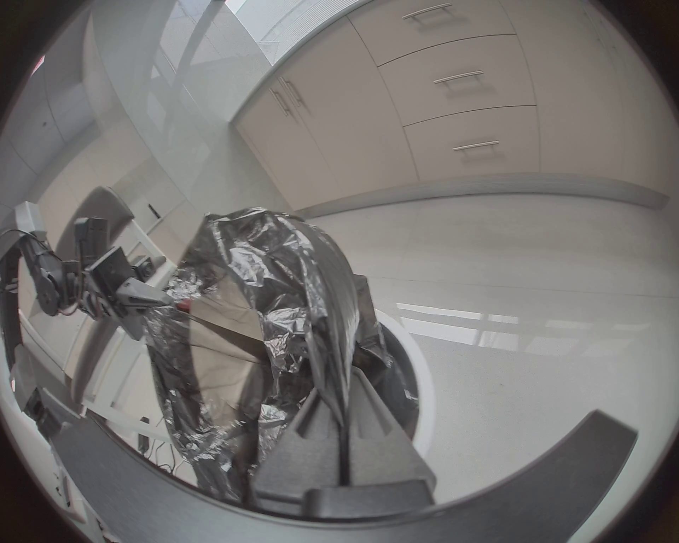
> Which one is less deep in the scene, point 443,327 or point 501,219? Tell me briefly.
Point 443,327 is closer.
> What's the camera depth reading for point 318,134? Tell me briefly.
Its depth is about 0.666 m.
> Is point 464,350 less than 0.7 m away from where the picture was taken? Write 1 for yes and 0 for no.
1
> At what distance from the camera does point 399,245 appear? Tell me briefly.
The depth is 0.615 m.
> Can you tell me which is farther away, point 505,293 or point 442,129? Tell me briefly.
Point 442,129 sits farther back.
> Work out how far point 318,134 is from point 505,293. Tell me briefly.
approx 0.857 m
